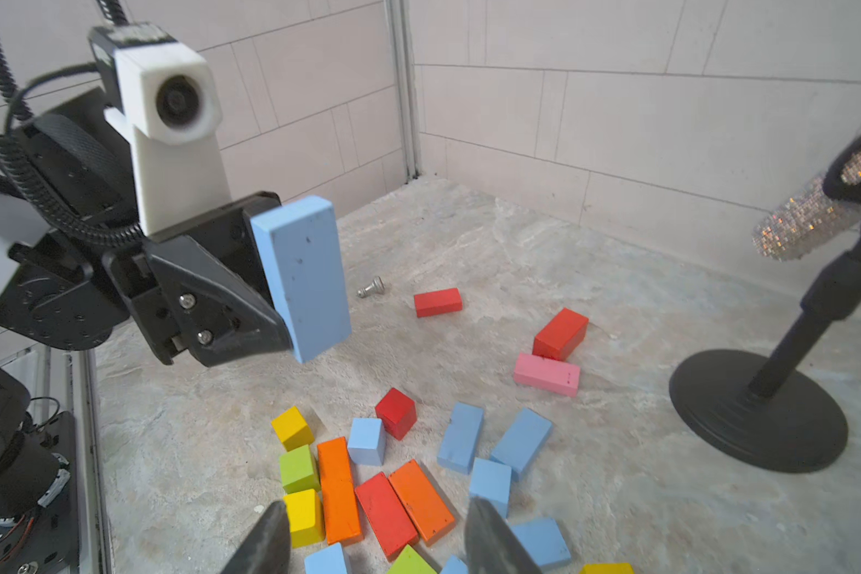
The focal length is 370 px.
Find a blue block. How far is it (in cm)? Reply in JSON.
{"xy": [296, 232], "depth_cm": 13.9}
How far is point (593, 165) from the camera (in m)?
0.53
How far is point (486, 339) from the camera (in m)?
0.46
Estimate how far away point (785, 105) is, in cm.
36.2
